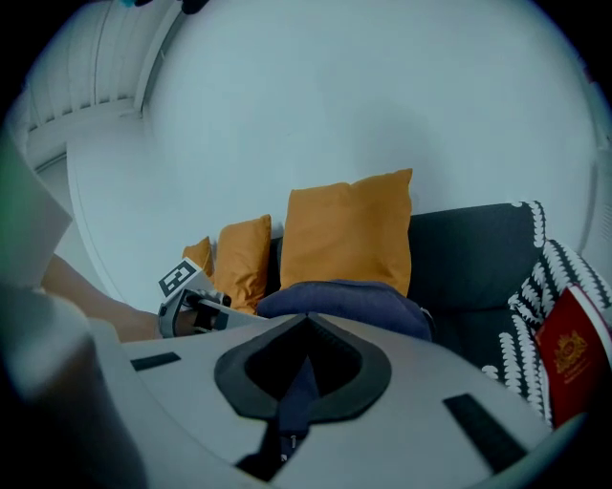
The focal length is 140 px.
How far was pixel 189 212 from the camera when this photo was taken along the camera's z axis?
1042 millimetres

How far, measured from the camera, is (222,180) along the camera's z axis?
2.249ft

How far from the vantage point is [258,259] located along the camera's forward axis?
557 mm

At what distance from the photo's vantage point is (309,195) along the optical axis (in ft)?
1.348

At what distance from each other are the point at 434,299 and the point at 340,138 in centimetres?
55.9

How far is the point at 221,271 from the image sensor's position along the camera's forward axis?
60.4 cm

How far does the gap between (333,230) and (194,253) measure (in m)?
1.215

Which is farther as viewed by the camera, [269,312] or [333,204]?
[333,204]

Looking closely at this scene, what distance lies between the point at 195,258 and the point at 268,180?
3.080 ft

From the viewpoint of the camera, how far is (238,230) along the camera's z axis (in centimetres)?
61.3

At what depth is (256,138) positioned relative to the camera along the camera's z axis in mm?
490

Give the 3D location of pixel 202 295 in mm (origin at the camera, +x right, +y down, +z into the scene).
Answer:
(-128, 63, 148)

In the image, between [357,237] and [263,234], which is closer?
[357,237]

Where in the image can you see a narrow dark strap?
(298, 388)

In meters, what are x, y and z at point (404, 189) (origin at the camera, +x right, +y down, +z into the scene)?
(0.206, -0.116, 0.261)

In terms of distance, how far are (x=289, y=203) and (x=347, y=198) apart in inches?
8.90

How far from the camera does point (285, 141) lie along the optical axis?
0.451 meters

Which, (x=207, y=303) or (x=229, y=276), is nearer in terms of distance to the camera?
(x=207, y=303)
